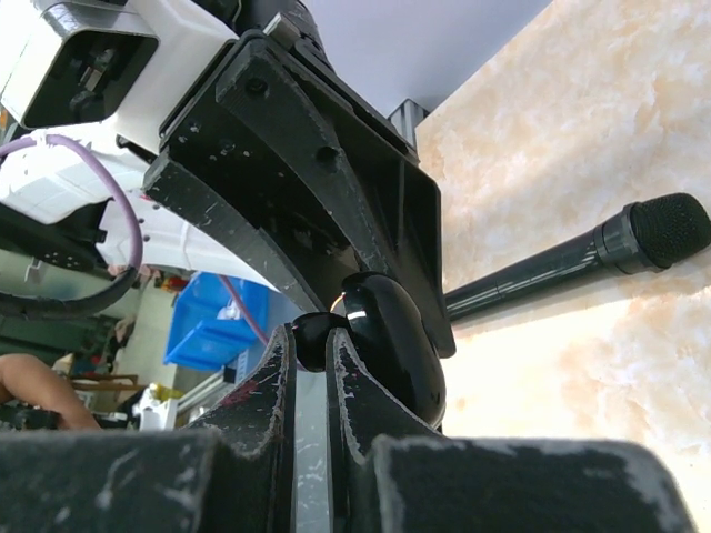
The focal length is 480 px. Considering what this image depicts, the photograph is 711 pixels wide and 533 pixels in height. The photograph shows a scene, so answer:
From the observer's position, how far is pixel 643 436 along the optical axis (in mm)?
319

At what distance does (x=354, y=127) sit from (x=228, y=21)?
0.089m

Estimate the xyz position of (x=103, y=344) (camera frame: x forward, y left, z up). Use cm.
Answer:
(479.0, 259.6, -80.7)

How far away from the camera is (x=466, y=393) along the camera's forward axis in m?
0.453

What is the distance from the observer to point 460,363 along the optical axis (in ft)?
1.542

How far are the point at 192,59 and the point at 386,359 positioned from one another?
0.123 metres

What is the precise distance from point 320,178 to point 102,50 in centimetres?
7.9

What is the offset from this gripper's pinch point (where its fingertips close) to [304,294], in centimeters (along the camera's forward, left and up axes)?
(3.4, 0.8, 1.1)

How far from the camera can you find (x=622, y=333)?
1.156 feet

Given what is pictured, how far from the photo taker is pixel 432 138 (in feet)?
2.070

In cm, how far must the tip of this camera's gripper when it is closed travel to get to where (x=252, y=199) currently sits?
7.4

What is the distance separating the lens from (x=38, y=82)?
134mm

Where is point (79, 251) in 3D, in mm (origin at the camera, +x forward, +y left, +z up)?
(435, 259, 14)

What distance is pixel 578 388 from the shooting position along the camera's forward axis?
0.367 meters

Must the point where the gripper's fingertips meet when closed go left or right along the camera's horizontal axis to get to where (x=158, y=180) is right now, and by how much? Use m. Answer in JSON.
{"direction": "left", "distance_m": 0.061}

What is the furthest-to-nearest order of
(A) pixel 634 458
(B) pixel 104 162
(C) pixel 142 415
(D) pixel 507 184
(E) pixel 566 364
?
1. (C) pixel 142 415
2. (D) pixel 507 184
3. (E) pixel 566 364
4. (B) pixel 104 162
5. (A) pixel 634 458

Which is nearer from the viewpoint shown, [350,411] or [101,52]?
[350,411]

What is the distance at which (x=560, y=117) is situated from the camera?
1.525 feet

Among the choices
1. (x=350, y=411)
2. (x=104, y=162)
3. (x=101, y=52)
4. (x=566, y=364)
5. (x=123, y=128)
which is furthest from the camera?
(x=566, y=364)

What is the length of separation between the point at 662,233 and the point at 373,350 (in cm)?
26.1

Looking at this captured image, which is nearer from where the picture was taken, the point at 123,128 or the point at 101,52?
the point at 101,52

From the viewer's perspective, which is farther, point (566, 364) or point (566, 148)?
point (566, 148)

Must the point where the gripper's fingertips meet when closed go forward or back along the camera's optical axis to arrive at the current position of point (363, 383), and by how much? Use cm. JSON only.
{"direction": "back", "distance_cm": 5.0}

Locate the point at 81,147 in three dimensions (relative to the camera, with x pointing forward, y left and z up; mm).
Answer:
(332, 196, 86)

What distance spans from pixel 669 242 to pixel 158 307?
476.8 cm

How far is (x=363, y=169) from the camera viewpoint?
0.630ft

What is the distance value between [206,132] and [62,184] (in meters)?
0.255
